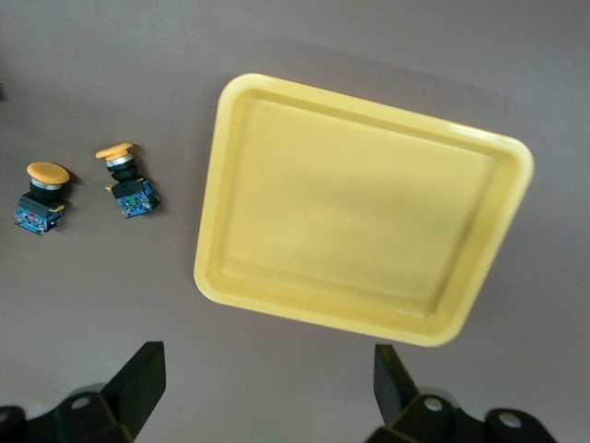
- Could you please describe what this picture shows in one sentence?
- An empty yellow tray lies on a plain grey surface beside two small push-button-like parts with orange caps and blue bases, with black gripper fingers visible at the bottom edge.
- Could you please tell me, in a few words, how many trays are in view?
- One tray.
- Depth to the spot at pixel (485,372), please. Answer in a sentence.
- It's 490 mm away.
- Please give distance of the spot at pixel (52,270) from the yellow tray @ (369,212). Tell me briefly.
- About 411 mm, straight-line.
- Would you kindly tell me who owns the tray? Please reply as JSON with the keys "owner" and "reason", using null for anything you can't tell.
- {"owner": null, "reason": "I'm sorry, but the photo doesn't show who owns the tray."}
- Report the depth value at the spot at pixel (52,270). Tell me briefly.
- Somewhere near 459 mm.
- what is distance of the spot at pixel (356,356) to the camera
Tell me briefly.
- 488 mm or so.
